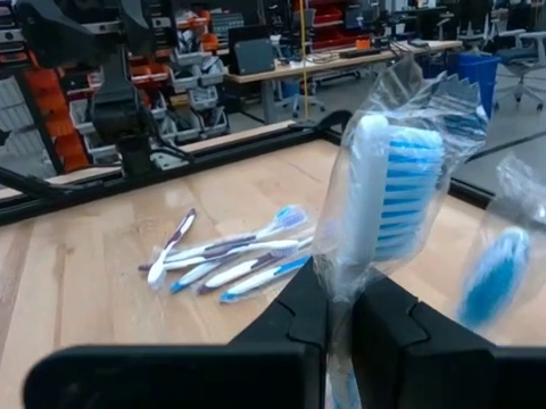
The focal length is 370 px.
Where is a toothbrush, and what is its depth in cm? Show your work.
Position in the image: (241, 290)
Edges: (220, 301), (303, 257)
Span in pixels = sqrt((303 - 220)^2 + (301 - 257)^2) = 94 px
Actual span: about 10.2 cm
Depth = focal length * actual span / span in pixels = 370 * 10.2 / 94 = 40.1 cm
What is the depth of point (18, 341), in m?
0.343
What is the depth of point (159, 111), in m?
2.103
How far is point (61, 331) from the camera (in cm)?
34.9
